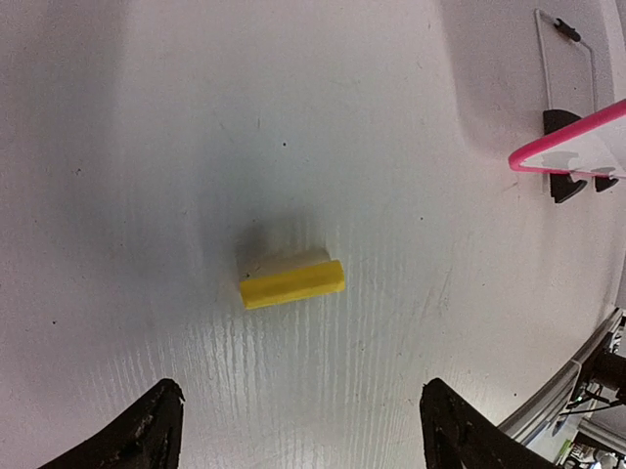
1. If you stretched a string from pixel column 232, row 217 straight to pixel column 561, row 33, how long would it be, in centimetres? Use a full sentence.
Pixel column 232, row 217 and pixel column 561, row 33 are 36.0cm apart.
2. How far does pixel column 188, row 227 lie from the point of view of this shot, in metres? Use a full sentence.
Pixel column 188, row 227 appears at a camera distance of 0.116m.
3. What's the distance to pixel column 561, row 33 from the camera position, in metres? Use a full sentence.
The depth of pixel column 561, row 33 is 0.225m.
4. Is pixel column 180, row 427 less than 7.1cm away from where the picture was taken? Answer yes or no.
no
